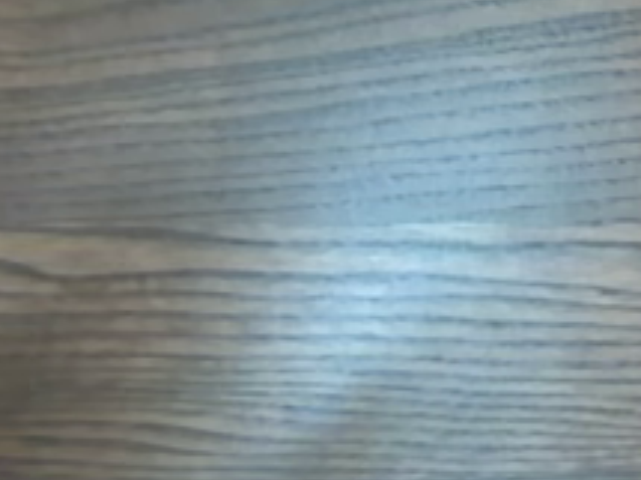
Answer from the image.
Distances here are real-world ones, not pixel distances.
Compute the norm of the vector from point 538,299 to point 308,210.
approx. 7.3 cm

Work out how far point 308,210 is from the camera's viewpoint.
approx. 28.5 cm

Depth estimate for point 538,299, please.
approx. 28.8 cm

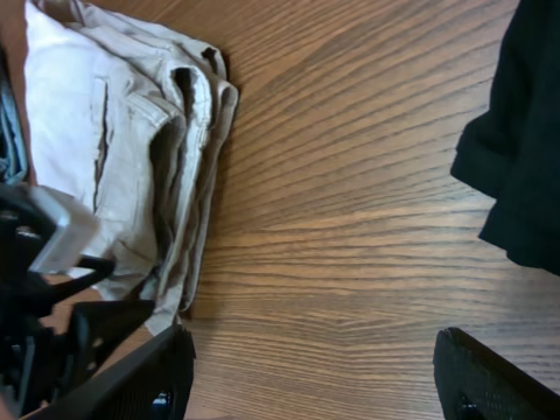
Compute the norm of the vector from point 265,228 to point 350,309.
approx. 9.3 cm

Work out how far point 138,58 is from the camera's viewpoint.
approx. 33.1 cm

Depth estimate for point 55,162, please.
approx. 40.8 cm

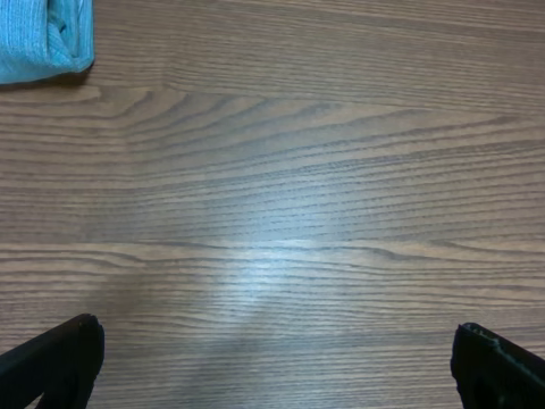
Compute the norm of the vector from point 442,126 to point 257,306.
approx. 22.8 cm

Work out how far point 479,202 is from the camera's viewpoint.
approx. 32.1 cm

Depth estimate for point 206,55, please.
approx. 30.9 cm

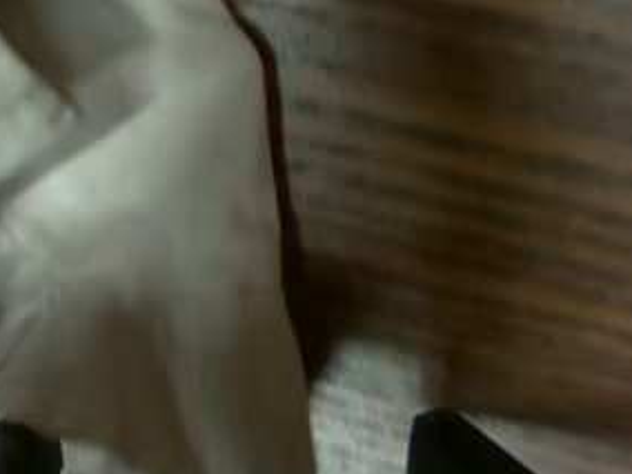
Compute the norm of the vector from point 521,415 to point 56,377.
approx. 6.6 cm

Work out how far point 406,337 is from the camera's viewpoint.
approx. 10.9 cm

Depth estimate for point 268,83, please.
approx. 10.0 cm

